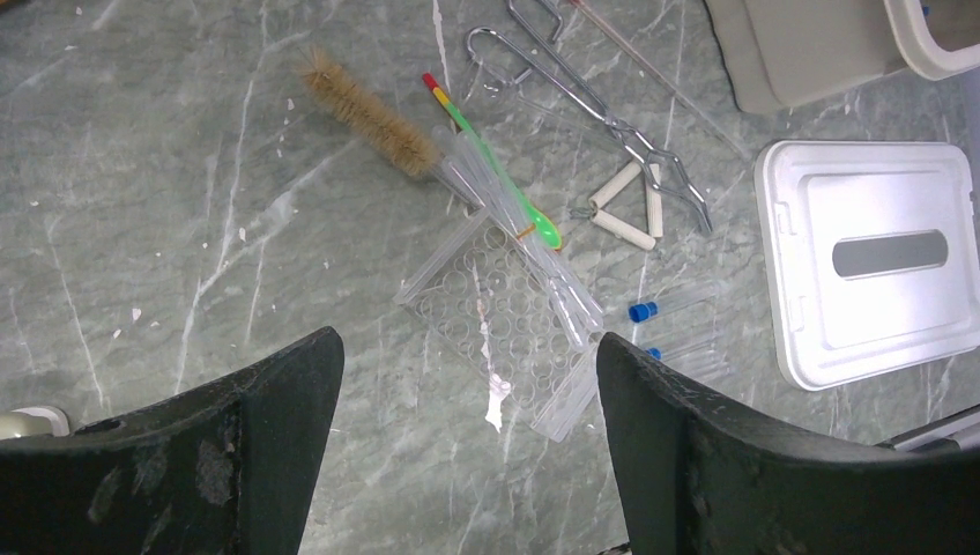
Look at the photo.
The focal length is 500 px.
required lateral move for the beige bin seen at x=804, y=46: right
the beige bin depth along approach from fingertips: 10 inches
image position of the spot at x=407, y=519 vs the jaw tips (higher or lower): lower
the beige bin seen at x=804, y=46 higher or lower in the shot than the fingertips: higher
